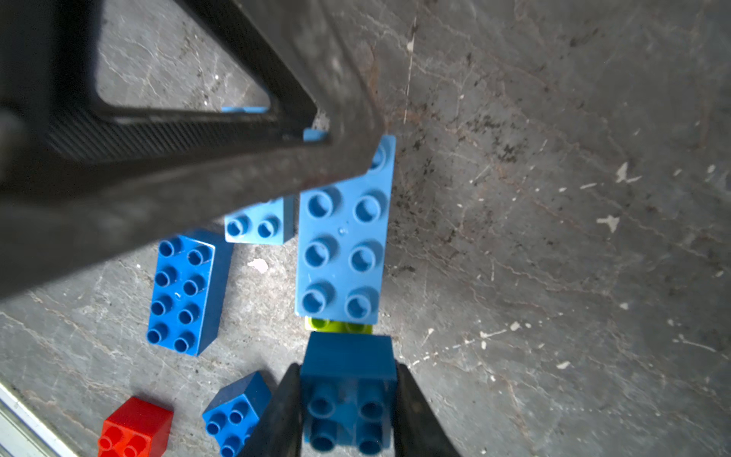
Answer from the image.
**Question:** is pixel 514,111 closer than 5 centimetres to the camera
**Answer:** no

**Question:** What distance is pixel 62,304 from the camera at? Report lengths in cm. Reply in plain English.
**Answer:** Pixel 62,304 sits 17.0 centimetres from the camera.

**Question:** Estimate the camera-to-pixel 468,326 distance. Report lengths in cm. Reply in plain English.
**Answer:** In camera coordinates, pixel 468,326 has a depth of 15.3 centimetres.

